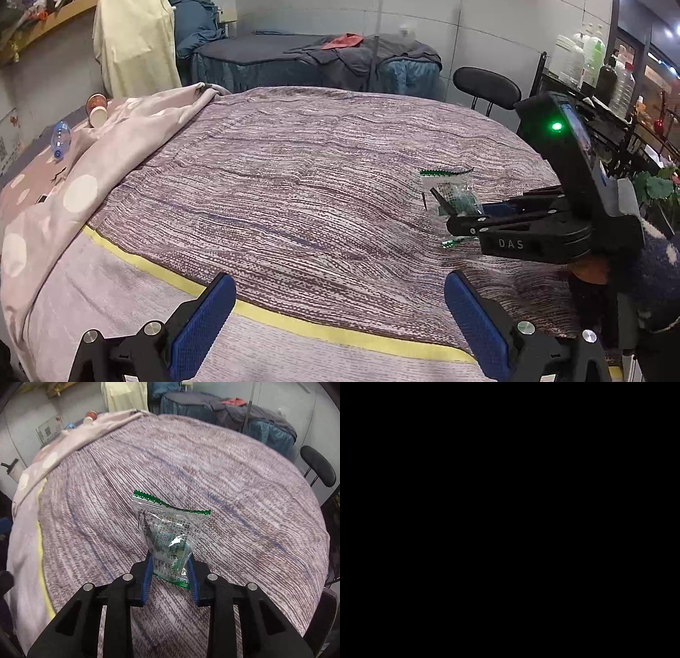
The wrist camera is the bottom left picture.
Q: I'm trying to tell which is farther from the camera, the spot at pixel x=74, y=547 or the spot at pixel x=243, y=565.
A: The spot at pixel x=74, y=547.
Q: Does the striped purple bedspread at x=235, y=509 sit beyond the 9 centimetres mark from the camera? Yes or no?
A: Yes.
Q: I want to know how far the striped purple bedspread at x=235, y=509 is from the spot at pixel x=106, y=505.
A: About 17.2 centimetres.
Q: depth from camera for the spot at pixel x=214, y=477
A: About 17.1 centimetres.
